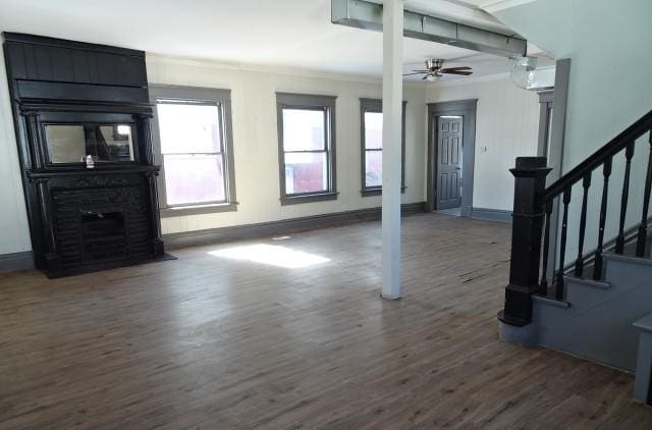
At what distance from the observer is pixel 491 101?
796 centimetres

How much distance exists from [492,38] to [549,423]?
4.33 metres

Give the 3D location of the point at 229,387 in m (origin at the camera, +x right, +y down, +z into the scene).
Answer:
(-0.57, 1.03, 2.50)

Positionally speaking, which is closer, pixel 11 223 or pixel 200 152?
pixel 11 223

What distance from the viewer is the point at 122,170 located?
525 centimetres

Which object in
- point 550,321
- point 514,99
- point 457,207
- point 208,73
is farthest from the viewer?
point 457,207

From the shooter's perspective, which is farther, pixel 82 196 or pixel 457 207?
pixel 457 207

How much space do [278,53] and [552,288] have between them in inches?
178

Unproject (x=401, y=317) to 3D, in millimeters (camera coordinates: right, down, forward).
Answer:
(628, 848, 3480)

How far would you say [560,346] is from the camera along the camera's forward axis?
2.82 metres

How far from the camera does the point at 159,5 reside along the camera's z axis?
3.74 metres

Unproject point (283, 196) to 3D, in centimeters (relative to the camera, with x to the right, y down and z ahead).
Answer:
(-72, -32, 720)

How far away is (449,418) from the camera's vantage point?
7.12ft

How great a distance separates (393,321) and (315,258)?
85.2 inches

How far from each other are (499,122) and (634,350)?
6098 mm

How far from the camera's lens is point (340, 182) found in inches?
313

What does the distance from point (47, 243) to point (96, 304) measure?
1.56m

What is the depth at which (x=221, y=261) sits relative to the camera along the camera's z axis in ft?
17.6

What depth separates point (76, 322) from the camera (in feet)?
11.5

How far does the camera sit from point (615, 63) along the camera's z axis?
10.8ft

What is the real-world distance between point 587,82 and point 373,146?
517 cm

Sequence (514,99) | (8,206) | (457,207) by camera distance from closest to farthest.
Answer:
(8,206) → (514,99) → (457,207)
